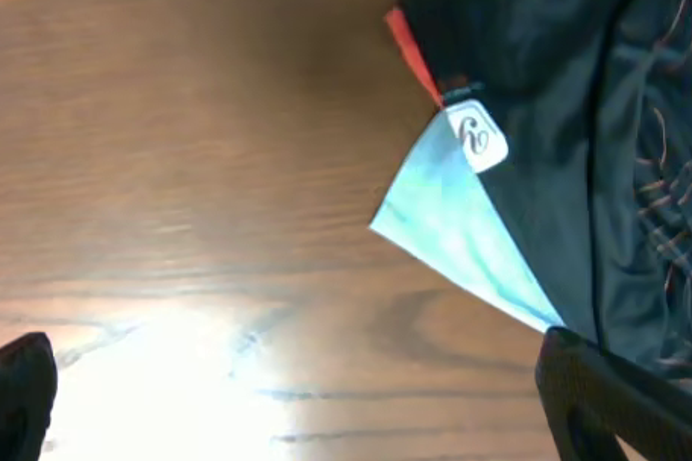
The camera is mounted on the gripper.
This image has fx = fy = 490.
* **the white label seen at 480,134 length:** 3.6 cm
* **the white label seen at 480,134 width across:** 2.0 cm
